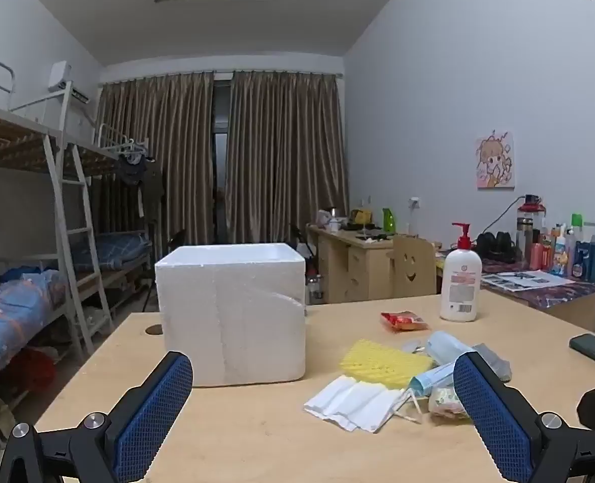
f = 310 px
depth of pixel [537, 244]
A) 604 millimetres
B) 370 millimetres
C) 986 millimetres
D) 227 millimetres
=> C) 986 millimetres
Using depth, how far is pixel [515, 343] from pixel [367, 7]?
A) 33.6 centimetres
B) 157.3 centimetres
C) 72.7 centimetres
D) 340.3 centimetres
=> D) 340.3 centimetres
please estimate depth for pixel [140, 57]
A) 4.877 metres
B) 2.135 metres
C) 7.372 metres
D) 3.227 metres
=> D) 3.227 metres
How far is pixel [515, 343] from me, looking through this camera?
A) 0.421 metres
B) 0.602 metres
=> A) 0.421 metres
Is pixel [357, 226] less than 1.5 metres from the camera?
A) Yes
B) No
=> B) No
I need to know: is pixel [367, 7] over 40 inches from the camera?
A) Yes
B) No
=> A) Yes
